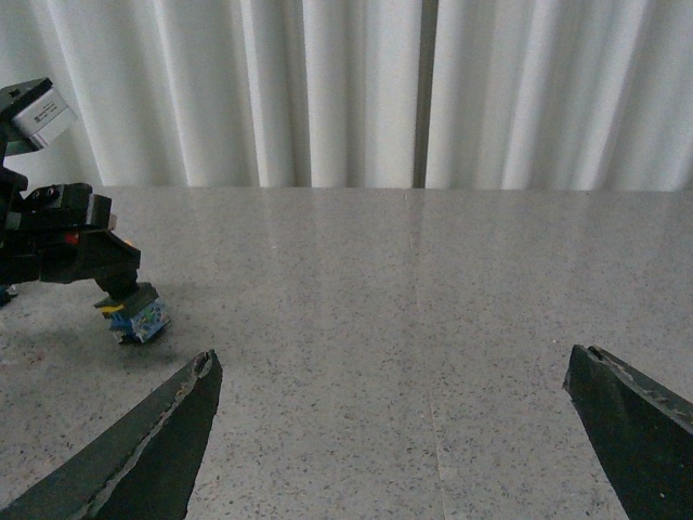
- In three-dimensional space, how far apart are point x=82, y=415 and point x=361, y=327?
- 20.8 centimeters
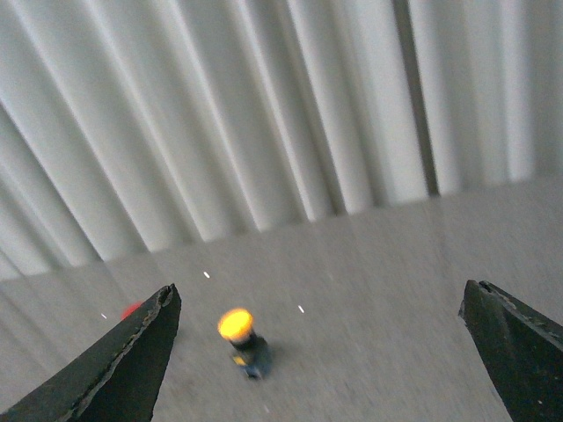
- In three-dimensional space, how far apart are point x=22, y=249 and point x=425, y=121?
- 99.0 centimeters
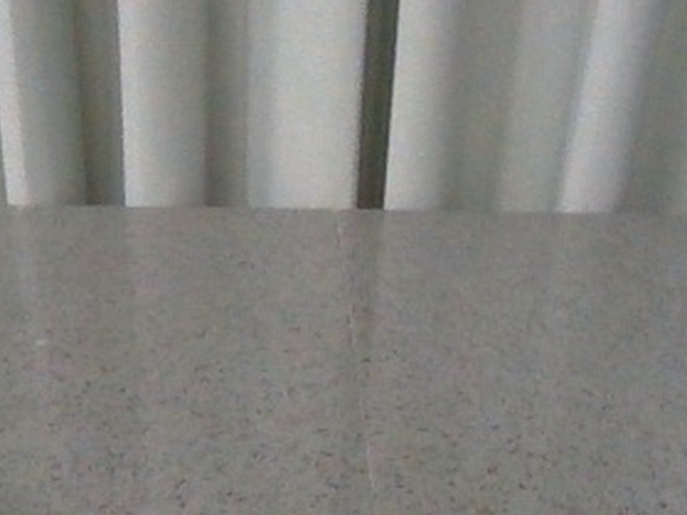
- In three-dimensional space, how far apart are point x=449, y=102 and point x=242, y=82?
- 13.4 centimeters
